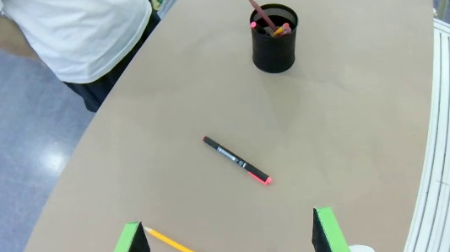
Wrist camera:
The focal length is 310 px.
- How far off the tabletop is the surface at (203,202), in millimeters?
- Its height is 0 mm.
